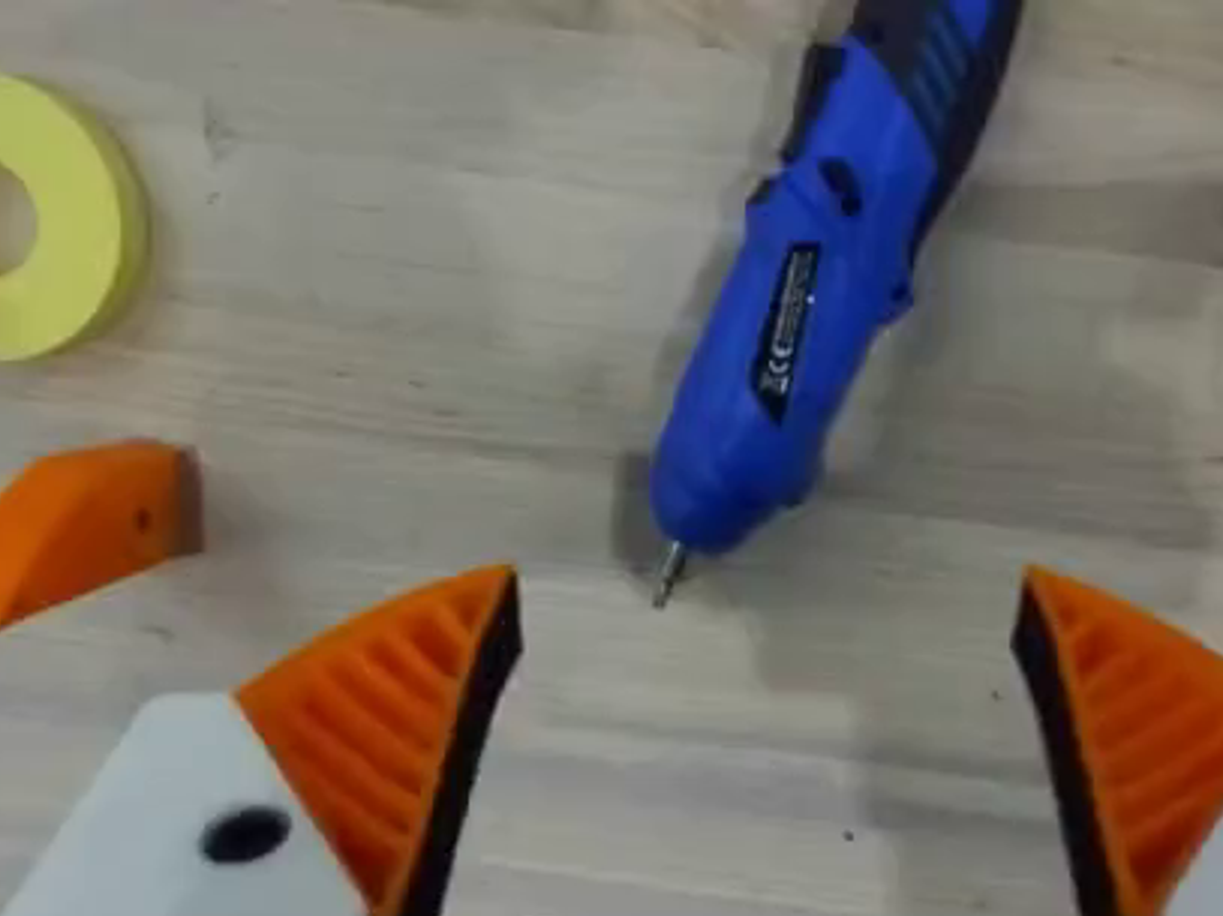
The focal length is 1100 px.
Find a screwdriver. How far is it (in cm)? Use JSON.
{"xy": [815, 286], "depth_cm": 31.2}
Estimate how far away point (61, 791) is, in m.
0.393
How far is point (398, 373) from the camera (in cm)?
36.3
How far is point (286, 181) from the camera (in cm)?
35.8
